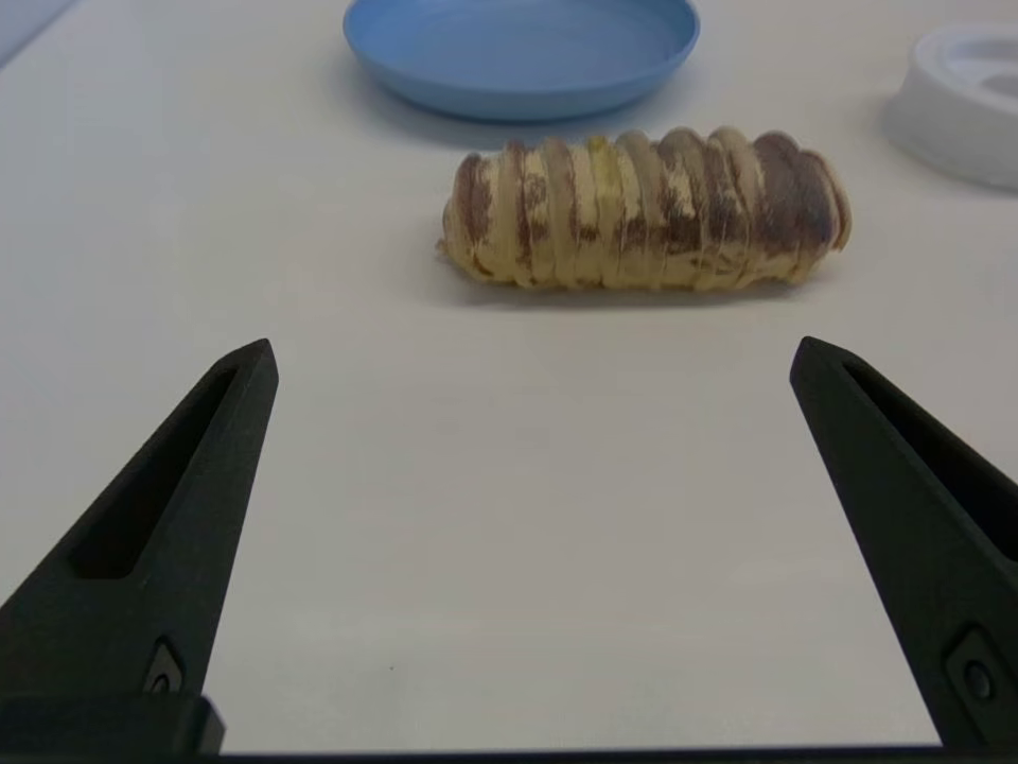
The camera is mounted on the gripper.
- Find the depth of the striped bread loaf. Use centimeters. A rough figure will do. Tell me briefly.
- The camera is 24 cm from the striped bread loaf.
- Could you tell me the width of the striped bread loaf? Use centimeters. A rough figure will do. Tell me briefly.
- 6 cm, roughly.
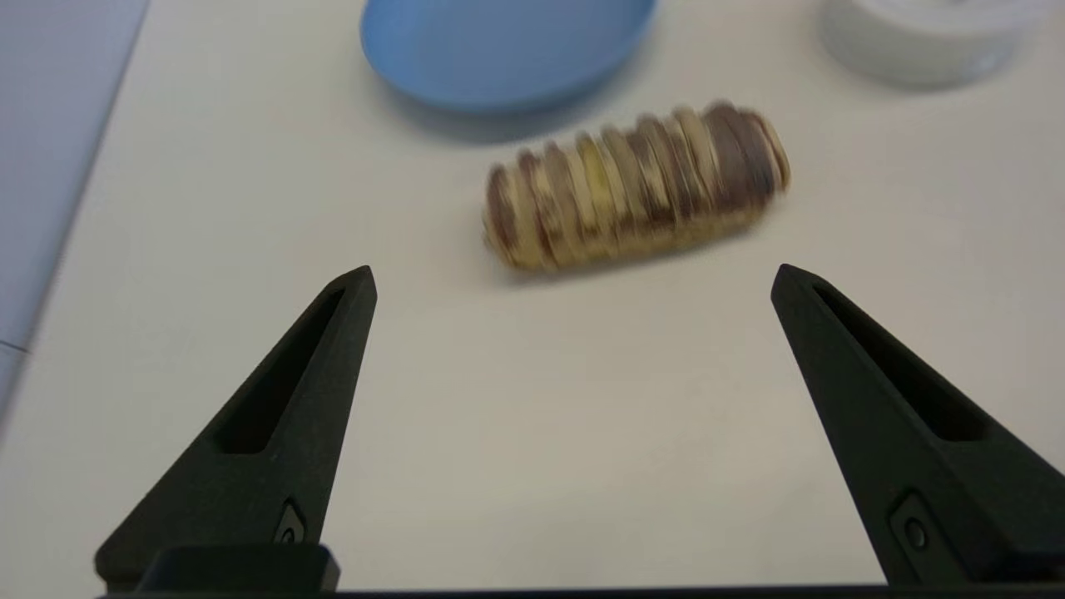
- Find the depth of the brown-and-cream striped bread loaf. Use centimeters. A rough figure will do. Tell me briefly.
- The camera is 25 cm from the brown-and-cream striped bread loaf.
- Could you tell me the width of the brown-and-cream striped bread loaf? Use centimeters. A rough figure will do. Tell me briefly.
- 7 cm, roughly.
